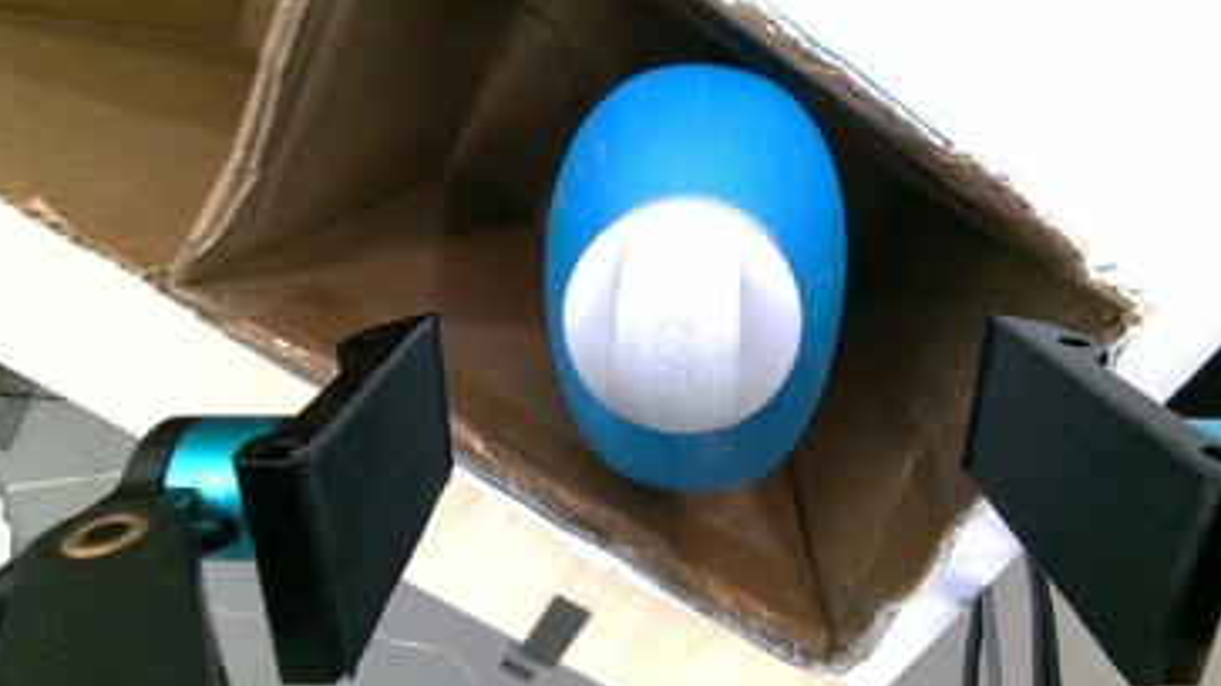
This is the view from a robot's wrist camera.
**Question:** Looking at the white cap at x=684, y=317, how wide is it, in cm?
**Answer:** 3.1 cm

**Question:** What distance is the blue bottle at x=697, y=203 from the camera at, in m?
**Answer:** 0.092 m

